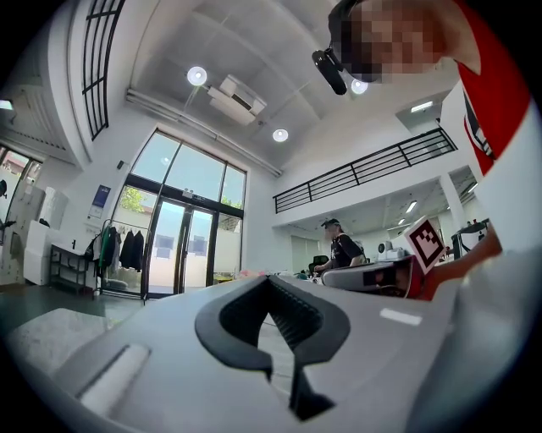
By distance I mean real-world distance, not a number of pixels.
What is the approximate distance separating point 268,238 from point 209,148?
3.665 metres

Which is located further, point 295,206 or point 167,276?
point 295,206

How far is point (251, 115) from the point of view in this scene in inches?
129.03

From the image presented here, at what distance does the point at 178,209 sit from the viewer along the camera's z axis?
111.93 inches

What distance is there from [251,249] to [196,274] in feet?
5.823

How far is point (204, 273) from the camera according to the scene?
9.652ft

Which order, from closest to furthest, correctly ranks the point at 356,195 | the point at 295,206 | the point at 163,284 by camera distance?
the point at 163,284 < the point at 356,195 < the point at 295,206

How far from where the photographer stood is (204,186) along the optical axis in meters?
3.557

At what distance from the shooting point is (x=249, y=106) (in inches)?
104.78

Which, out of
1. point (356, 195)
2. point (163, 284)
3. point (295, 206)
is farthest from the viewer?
point (295, 206)

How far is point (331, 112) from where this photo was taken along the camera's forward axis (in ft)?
12.714

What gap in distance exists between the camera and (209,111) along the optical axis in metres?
3.477

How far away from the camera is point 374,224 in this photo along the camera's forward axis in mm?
4953

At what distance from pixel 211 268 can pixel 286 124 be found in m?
5.578

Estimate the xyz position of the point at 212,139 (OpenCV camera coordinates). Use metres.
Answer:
(-1.880, -2.496, 3.673)

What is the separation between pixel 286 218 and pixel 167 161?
4169 mm

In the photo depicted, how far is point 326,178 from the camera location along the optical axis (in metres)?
3.840

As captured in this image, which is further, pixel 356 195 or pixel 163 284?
pixel 356 195

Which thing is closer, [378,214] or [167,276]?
[167,276]

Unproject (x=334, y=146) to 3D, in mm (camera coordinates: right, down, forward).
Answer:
(2240, -2361, 3814)

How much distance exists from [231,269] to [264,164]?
4007 mm

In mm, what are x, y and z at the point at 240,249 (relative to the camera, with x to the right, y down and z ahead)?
(-934, 1099, 3883)

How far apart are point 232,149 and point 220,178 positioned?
1.156 metres
